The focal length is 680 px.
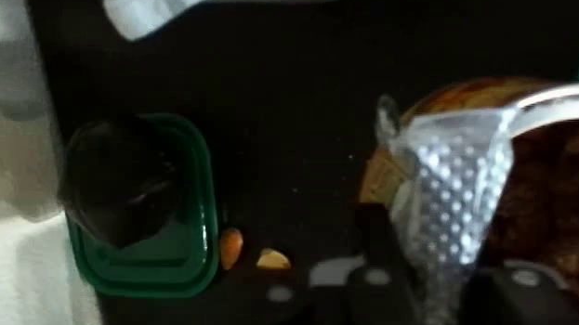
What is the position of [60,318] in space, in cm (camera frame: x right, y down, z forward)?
(-11.4, 7.8, 33.8)

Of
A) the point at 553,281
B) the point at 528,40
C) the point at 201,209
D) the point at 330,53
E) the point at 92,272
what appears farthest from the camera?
the point at 92,272

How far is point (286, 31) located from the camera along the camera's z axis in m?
0.31

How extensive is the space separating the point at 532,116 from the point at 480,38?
0.407ft

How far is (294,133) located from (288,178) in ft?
0.07

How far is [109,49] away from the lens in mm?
348

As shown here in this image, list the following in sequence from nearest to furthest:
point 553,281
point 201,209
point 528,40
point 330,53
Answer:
point 553,281
point 528,40
point 330,53
point 201,209

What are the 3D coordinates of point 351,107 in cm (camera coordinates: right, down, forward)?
(2.7, -2.4, 29.6)

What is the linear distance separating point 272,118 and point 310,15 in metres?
0.05

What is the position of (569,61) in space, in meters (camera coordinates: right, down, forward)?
(0.105, -0.038, 0.257)

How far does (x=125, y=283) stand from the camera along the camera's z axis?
13.51 inches

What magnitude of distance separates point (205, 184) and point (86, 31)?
106 millimetres

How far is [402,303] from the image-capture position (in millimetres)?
116

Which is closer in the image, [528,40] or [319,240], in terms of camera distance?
[528,40]

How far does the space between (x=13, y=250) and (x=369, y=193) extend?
0.706ft

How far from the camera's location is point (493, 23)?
268 millimetres

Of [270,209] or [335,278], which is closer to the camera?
[335,278]

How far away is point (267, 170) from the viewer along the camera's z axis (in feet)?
1.04

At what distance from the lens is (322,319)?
121 millimetres

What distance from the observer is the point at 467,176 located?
0.14 m

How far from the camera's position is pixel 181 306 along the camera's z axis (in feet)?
1.10

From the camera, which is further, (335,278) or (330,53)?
(330,53)

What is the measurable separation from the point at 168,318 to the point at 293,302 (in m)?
0.24
